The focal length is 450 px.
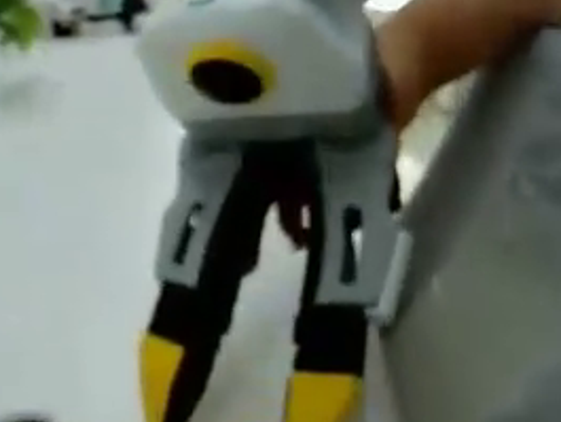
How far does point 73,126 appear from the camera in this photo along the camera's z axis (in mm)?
539

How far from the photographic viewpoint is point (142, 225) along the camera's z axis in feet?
1.051

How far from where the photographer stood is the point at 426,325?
0.256m

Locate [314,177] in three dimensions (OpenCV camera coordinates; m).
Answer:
(0.013, -0.012, 0.164)

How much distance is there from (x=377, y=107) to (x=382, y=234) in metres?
0.044

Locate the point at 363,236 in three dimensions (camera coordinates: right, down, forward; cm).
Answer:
(2.8, 0.8, 14.9)

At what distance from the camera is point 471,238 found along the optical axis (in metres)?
0.254

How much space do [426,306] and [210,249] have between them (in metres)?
0.156

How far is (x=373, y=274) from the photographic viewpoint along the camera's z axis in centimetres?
14.4

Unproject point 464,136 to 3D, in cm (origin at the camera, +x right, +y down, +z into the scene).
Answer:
(12.1, -4.6, 27.0)

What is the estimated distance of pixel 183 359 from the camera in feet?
0.512

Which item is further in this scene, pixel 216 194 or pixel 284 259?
pixel 284 259

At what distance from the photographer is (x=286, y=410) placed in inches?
5.41

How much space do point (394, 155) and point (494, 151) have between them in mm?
135

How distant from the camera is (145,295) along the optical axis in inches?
9.84

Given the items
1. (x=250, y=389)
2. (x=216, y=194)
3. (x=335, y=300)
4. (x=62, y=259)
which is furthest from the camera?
(x=62, y=259)

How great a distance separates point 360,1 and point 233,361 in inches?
6.65

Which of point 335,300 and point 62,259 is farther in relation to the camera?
point 62,259

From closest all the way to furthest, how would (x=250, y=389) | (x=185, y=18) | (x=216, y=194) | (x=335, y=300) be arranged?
(x=185, y=18) < (x=335, y=300) < (x=216, y=194) < (x=250, y=389)

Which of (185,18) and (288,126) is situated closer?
(185,18)

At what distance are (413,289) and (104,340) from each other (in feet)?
0.615

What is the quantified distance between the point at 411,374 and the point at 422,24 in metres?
0.191

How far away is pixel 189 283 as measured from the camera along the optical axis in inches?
6.52
